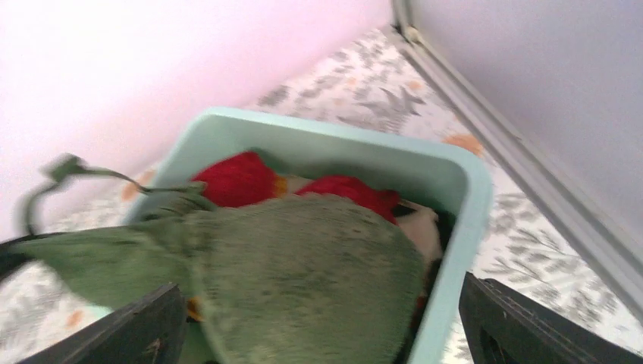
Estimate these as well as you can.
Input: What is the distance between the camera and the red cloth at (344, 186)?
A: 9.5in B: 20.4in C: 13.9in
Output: A: 9.5in
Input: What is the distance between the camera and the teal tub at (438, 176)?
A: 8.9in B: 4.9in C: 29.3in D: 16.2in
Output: A: 8.9in
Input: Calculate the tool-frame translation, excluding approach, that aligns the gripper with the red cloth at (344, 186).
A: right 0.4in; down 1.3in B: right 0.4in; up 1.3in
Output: A: right 0.4in; down 1.3in
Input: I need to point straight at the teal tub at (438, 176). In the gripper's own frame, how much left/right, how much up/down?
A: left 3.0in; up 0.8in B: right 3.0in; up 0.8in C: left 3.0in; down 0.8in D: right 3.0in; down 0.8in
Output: D: right 3.0in; down 0.8in
